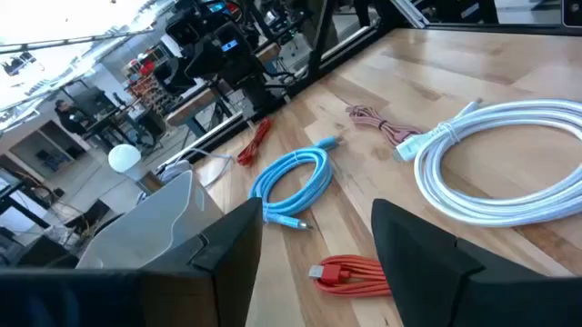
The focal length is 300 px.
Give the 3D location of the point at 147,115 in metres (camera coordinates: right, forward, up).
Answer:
(-2.542, 5.130, 0.881)

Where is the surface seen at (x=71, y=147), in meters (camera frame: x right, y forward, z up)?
(-3.555, 4.673, 0.296)

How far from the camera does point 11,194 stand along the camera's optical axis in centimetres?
337.3

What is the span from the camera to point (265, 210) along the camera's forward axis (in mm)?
375

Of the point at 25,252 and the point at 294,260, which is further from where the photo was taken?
the point at 25,252

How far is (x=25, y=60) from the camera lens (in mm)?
4257

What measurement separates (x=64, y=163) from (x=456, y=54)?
18.620 ft

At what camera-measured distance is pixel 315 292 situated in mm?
268

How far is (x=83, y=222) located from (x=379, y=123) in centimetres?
456.6

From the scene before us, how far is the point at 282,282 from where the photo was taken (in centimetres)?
29.8

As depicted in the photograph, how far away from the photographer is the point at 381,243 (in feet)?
0.31

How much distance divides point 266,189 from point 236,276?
0.36 m

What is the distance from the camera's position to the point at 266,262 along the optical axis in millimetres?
334

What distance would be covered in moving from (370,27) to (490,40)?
0.36 m

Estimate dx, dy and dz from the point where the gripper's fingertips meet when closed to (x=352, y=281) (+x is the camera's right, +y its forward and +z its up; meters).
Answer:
(0.040, 0.138, -0.078)

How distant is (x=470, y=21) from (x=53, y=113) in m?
5.64

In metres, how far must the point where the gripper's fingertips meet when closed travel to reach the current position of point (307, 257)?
0.21

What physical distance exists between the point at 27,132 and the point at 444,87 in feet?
18.90

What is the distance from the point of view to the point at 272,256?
0.34m

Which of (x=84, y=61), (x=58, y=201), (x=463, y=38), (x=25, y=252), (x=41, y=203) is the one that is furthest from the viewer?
(x=84, y=61)

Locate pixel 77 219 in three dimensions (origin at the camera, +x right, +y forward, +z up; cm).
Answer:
(-282.9, 382.9, -70.2)

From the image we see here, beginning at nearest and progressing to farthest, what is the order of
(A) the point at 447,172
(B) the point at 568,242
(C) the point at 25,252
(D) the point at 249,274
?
(D) the point at 249,274, (B) the point at 568,242, (A) the point at 447,172, (C) the point at 25,252

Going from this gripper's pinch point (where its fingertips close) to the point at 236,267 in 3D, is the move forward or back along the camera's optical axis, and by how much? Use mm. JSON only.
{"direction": "back", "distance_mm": 36}

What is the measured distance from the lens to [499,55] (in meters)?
0.39

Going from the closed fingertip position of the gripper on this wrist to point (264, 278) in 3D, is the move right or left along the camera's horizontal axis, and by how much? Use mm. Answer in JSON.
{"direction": "left", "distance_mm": 41}

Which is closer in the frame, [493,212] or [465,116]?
[493,212]
